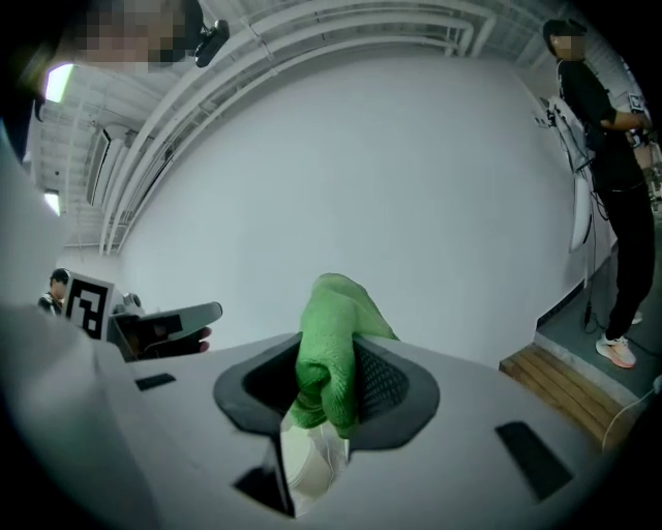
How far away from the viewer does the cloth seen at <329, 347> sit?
approx. 8.2 centimeters

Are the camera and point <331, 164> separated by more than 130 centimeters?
no

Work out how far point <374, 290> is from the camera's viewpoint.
approx. 76.2 centimeters

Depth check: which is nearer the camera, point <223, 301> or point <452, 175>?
point <452, 175>

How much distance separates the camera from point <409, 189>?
approx. 69.4 centimeters

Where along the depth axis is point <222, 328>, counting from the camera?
approx. 101.3 centimeters

